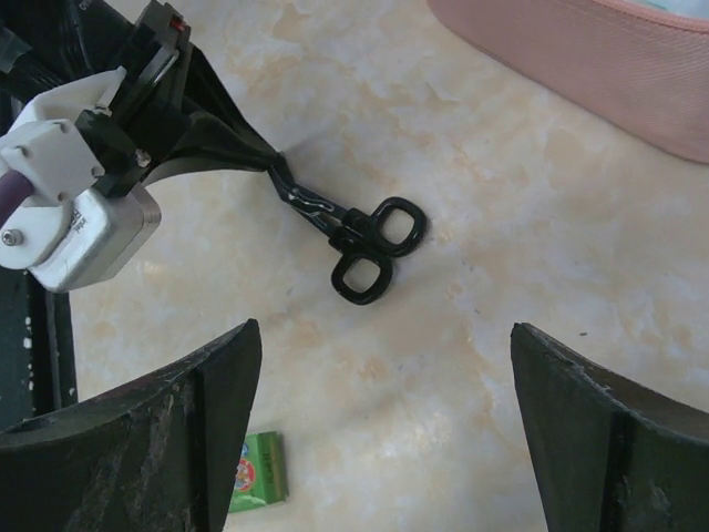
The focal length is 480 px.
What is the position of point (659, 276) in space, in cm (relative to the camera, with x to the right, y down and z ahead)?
(13.2, 0.5, 19.5)

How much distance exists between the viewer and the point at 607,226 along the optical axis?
21.1 centimetres

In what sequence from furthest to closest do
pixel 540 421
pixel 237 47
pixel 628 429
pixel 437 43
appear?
pixel 237 47, pixel 437 43, pixel 540 421, pixel 628 429

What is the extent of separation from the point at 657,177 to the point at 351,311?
164mm

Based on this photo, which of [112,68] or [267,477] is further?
[267,477]

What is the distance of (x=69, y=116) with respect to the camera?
162 mm

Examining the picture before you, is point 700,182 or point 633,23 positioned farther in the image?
point 700,182

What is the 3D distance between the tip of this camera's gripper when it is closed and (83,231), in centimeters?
9.9

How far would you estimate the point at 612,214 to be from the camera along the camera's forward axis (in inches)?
8.33

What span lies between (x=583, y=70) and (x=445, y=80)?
0.092 m

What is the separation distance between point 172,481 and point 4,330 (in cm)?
38.9

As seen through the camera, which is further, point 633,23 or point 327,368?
point 327,368

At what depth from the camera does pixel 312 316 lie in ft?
0.894

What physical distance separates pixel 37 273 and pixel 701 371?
9.66 inches

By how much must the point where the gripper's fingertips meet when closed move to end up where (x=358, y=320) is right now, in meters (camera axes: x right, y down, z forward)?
(-0.007, 0.008, 0.109)

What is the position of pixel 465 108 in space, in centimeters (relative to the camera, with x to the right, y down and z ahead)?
(6.3, -8.9, 26.5)

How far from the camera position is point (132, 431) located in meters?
0.078

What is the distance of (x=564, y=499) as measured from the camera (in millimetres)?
100

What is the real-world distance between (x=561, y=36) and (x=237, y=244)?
0.715 feet

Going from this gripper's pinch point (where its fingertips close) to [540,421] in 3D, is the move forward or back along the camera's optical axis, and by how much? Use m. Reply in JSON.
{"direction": "back", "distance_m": 0.032}

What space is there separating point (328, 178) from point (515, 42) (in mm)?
129

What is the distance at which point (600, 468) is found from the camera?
3.22 inches

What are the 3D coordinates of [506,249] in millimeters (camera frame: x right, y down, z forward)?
(75, -8, 231)

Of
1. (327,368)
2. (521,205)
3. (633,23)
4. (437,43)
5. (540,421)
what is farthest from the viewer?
(437,43)

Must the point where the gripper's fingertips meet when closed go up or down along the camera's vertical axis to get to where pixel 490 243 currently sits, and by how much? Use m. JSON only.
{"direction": "up", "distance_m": 0.033}

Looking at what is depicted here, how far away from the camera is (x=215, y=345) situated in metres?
0.124

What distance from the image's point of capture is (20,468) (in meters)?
0.056
